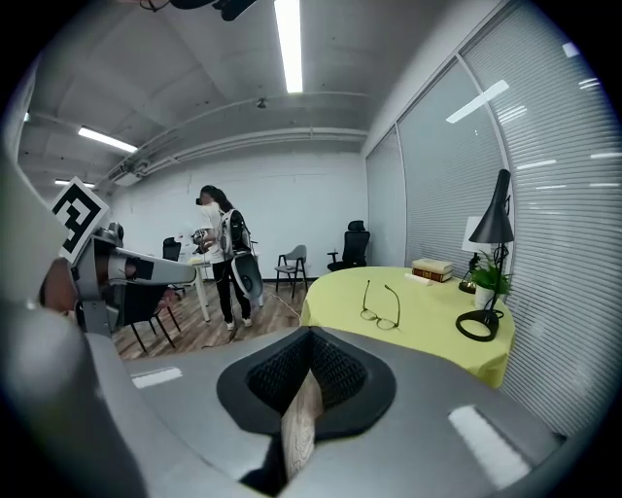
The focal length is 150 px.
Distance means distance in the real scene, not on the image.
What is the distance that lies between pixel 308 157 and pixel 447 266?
9.589ft

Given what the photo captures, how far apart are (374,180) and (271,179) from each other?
6.323ft

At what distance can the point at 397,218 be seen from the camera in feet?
5.448

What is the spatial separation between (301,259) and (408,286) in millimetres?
1748

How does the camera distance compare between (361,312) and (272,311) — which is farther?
(272,311)

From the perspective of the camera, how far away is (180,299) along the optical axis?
202.7 cm

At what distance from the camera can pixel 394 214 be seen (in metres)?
1.727

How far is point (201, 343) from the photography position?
3.708ft

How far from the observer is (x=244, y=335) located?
134.5cm

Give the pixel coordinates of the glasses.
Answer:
[387, 323]

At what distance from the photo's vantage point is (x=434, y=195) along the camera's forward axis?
1009 millimetres

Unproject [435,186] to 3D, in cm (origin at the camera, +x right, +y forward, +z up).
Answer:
(108.4, 98.1, 56.1)

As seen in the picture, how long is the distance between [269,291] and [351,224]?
74.05 inches

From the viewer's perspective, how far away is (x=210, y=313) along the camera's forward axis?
1721mm

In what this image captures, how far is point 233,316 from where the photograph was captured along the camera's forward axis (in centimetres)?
165.2

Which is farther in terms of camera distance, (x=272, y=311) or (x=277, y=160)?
(x=277, y=160)

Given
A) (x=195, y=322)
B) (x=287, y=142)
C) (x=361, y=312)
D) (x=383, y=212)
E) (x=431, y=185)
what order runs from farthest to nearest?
(x=287, y=142) → (x=383, y=212) → (x=195, y=322) → (x=431, y=185) → (x=361, y=312)

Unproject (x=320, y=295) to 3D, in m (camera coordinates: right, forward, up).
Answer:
(0.046, 0.676, -0.209)
